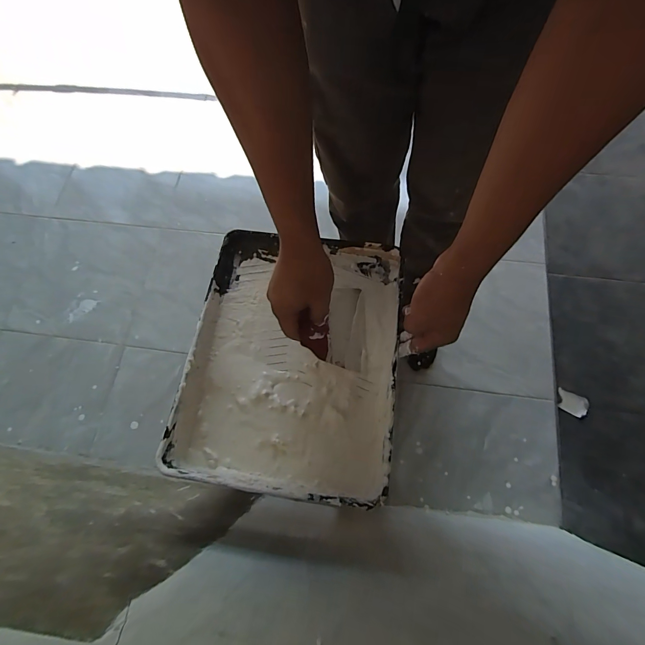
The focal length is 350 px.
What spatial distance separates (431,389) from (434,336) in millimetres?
577

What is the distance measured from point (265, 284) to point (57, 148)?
1.253 metres

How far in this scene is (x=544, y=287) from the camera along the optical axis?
980 mm

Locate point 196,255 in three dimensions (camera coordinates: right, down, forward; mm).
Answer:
(-387, -206, 1083)

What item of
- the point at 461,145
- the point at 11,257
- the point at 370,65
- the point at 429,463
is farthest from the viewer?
the point at 11,257

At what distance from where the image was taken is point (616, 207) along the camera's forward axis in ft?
3.656

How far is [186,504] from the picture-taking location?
1.939 feet

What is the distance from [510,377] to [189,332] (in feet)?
2.934

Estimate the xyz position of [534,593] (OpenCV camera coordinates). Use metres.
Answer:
(0.246, 0.315, 0.407)

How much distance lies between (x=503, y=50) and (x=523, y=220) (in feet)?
0.740

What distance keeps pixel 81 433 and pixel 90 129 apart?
111.0 centimetres

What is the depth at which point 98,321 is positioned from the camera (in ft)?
3.369

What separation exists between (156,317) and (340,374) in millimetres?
746

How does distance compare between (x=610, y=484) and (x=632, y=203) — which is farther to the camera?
(x=632, y=203)

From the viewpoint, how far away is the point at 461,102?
465mm

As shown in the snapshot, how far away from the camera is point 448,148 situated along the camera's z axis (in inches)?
20.56

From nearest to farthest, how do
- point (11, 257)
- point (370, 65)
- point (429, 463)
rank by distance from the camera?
point (370, 65), point (429, 463), point (11, 257)

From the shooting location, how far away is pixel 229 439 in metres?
0.475

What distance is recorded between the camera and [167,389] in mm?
964

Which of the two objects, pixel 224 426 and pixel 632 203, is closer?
pixel 224 426

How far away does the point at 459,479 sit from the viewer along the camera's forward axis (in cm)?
86.0

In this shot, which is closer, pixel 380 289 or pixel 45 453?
pixel 380 289

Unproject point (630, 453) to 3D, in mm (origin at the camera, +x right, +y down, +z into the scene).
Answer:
(793, 338, 904)
